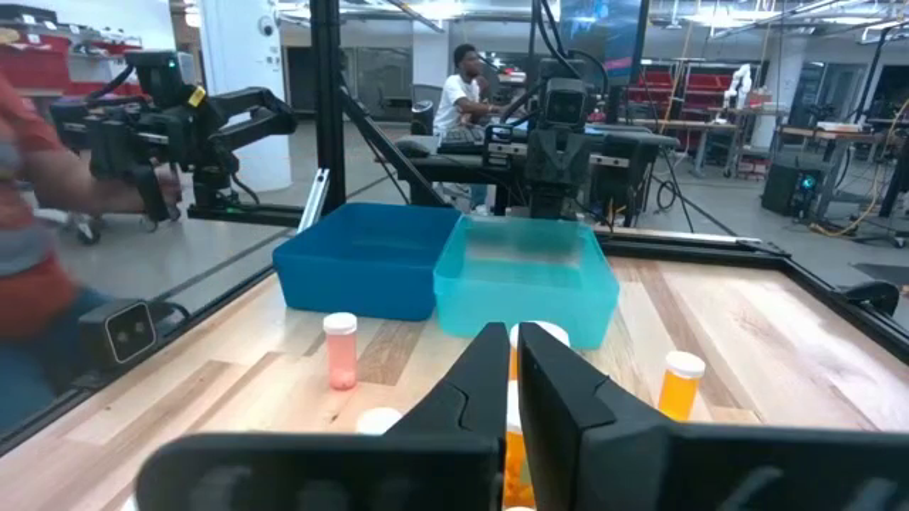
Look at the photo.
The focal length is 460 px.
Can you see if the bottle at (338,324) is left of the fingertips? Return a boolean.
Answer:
True
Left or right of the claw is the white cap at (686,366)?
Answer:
Right.
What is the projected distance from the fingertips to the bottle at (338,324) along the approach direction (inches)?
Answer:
9.4 inches.
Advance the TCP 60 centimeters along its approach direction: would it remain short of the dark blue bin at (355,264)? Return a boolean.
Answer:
False
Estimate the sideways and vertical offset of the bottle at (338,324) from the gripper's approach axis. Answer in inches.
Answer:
Left 4.3 inches and down 4.9 inches.
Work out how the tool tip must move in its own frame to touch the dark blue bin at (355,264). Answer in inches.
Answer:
Left 4.6 inches, down 4.6 inches and forward 13.9 inches.
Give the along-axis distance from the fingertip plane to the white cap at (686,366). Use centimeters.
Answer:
19.2 centimeters.
